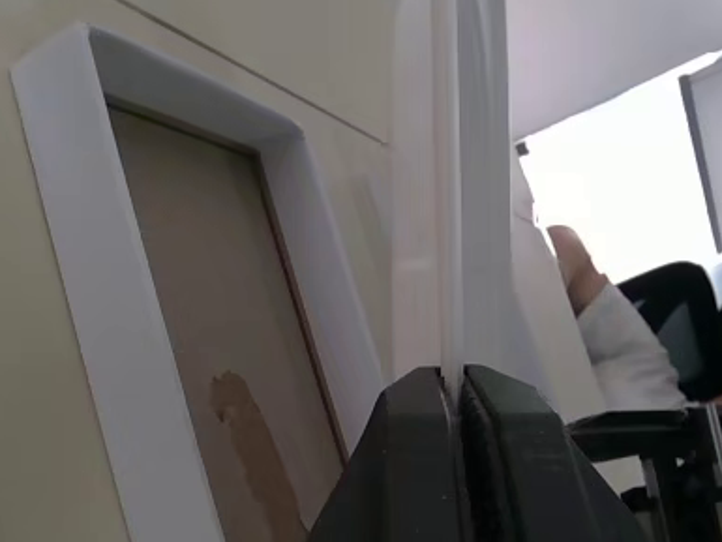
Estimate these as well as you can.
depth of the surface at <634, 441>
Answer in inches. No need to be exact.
10 in
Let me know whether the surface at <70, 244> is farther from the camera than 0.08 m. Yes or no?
yes
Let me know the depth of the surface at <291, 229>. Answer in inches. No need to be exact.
11 in
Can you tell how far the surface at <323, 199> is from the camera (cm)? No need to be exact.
27 cm
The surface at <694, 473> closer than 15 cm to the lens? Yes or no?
no
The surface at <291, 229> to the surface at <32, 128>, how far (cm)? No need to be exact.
10 cm
